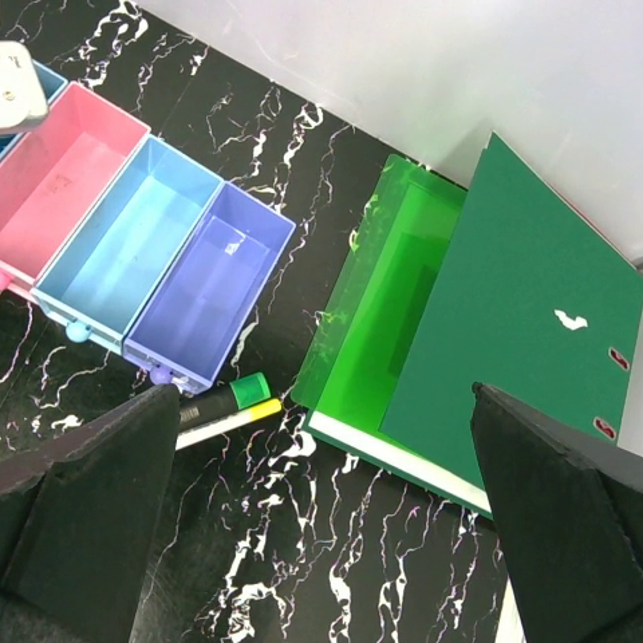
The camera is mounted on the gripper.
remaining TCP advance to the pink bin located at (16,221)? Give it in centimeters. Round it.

29

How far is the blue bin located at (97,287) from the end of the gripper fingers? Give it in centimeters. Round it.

38

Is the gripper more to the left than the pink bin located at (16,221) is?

No.

